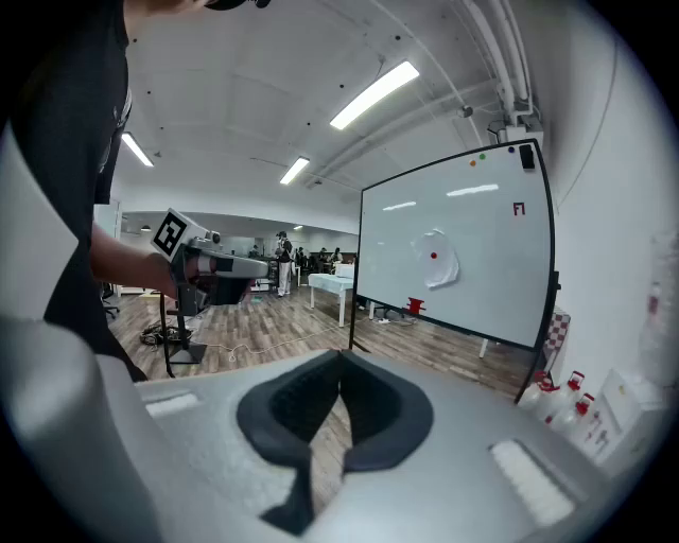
**At which pixel can you see any paper, and how far away, in m? (Use "None" if it's out of view.)**
column 438, row 259, 0.77 meters

**Is the spot at pixel column 395, row 219 nearer to the camera than the spot at pixel column 215, row 330, or the other way round?**
The spot at pixel column 395, row 219

**I want to know how far the spot at pixel column 222, row 202 is from the camera. I need it in m.**
3.48 meters

